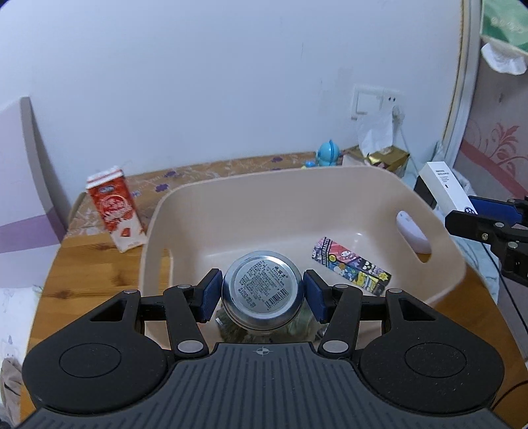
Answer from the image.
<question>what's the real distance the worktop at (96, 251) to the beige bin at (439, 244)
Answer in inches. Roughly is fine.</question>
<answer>19 in</answer>
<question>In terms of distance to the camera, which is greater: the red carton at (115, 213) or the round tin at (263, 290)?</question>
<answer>the red carton</answer>
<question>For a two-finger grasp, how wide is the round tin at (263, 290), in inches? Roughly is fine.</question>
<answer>2 in</answer>
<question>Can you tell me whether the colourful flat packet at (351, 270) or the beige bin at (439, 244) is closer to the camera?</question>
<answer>the beige bin</answer>
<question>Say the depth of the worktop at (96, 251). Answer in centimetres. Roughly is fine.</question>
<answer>35 cm</answer>
